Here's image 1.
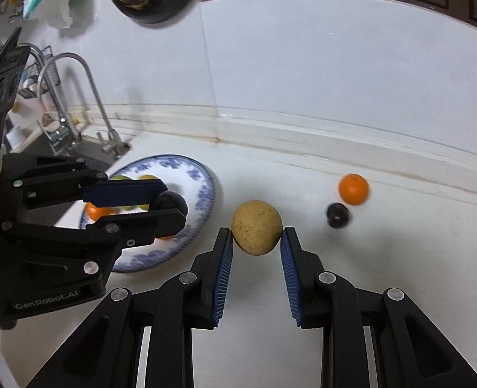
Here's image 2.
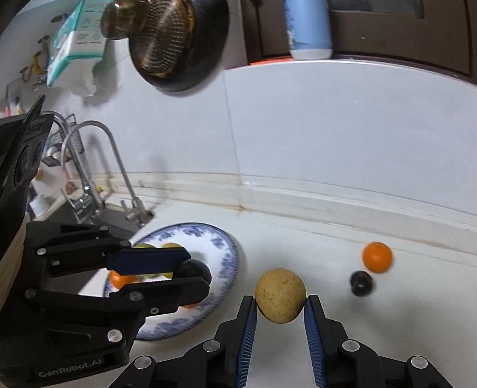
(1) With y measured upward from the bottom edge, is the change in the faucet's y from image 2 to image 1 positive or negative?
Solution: Positive.
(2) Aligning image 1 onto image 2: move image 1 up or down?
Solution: Down.
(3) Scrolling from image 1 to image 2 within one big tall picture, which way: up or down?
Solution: Up.
